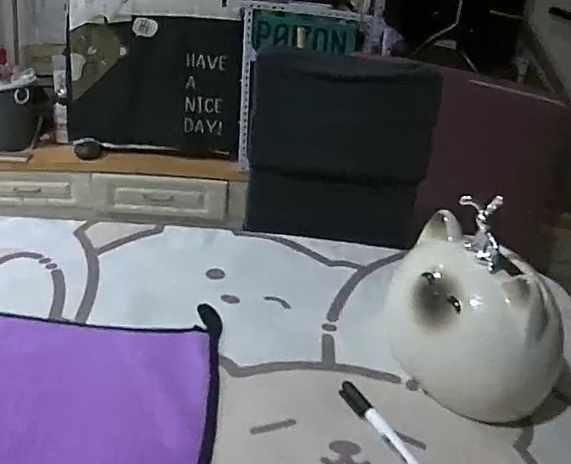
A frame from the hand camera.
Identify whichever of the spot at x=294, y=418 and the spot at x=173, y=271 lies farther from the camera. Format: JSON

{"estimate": "spot at x=173, y=271"}

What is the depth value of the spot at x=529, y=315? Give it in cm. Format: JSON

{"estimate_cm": 44.3}

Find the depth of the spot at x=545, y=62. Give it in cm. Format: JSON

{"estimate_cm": 199.4}

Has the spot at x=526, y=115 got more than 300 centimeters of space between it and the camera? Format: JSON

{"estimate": false}

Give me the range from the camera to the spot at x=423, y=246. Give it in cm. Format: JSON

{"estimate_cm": 53.1}

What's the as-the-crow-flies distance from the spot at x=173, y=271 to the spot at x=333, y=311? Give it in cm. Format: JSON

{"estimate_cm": 15.9}

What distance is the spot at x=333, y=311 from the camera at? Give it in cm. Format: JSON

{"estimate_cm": 58.1}

